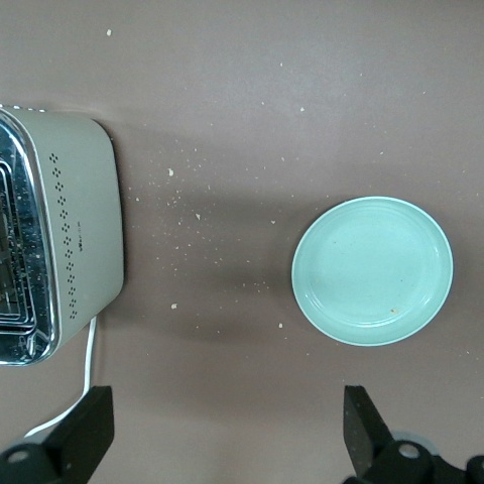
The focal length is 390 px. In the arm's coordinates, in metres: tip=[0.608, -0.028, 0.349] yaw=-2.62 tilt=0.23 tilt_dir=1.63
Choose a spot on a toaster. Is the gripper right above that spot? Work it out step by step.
Toaster: at (25, 175)
Where the gripper would land: (273, 215)
Offset right in the picture ≈ -0.201 m
Offset up in the picture ≈ 0.073 m
Picture right, in the arm's axes = (cos(yaw), sin(yaw)) = (cos(-2.62), sin(-2.62)) = (-0.867, -0.498)
Picture up, in the arm's axes = (-sin(yaw), cos(yaw)) = (0.498, -0.867)
Move = offset right · picture right + offset up · picture up = -0.201 · (-0.867, -0.498) + 0.073 · (0.498, -0.867) = (0.211, 0.037) m
Goal = tip + move = (0.608, -0.028) + (0.211, 0.037) = (0.819, 0.009) m
Length of the move = √(0.211² + 0.037²) = 0.214 m
Lined up (within 0.02 m)? 0.214 ≥ 0.02, so no
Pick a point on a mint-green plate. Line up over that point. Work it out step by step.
Mint-green plate: at (373, 266)
Where the gripper would land: (273, 215)
Offset right in the picture ≈ 0.129 m
Offset up in the picture ≈ -0.066 m
Picture right, in the arm's axes = (cos(yaw), sin(yaw)) = (cos(-2.62), sin(-2.62)) = (-0.867, -0.498)
Picture up, in the arm's axes = (-sin(yaw), cos(yaw)) = (0.498, -0.867)
Move = offset right · picture right + offset up · picture up = 0.129 · (-0.867, -0.498) + (-0.066) · (0.498, -0.867) = (-0.145, -0.007) m
Goal = tip + move = (0.608, -0.028) + (-0.145, -0.007) = (0.463, -0.035) m
Length of the move = √((-0.145)² + (-0.007)²) = 0.145 m
Lined up before the move (within 0.02 m)? 0.145 ≥ 0.02, so no
